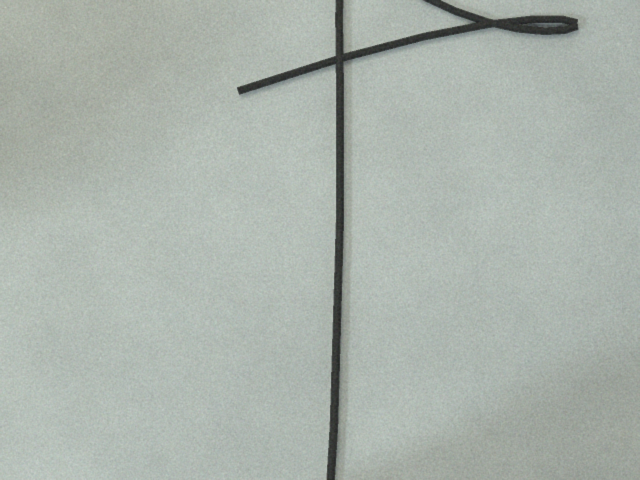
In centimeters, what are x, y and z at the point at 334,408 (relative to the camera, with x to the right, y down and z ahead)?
(0.5, 6.0, 48.5)

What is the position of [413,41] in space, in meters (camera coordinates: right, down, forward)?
(0.036, -0.077, 0.524)

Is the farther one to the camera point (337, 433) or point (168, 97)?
point (168, 97)

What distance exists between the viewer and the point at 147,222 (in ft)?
1.65

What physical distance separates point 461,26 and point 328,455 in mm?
173

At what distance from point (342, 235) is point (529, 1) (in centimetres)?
12.2

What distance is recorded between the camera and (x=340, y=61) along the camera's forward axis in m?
0.52

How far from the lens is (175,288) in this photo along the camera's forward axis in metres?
0.50

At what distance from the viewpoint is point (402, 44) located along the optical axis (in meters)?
0.52

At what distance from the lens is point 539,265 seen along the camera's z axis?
0.51 m

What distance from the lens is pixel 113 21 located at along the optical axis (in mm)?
524

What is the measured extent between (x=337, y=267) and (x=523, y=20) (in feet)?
0.41

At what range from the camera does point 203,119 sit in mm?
515

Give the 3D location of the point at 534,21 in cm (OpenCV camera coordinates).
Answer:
(8.3, -8.5, 52.8)

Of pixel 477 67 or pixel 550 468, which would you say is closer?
pixel 550 468

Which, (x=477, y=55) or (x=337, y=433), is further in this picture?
(x=477, y=55)

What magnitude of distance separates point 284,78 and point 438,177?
7.0 centimetres

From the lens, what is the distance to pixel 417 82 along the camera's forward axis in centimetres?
52.2

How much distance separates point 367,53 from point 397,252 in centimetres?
7.9

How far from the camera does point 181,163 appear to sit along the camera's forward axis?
0.51m

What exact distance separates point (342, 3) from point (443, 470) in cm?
18.3
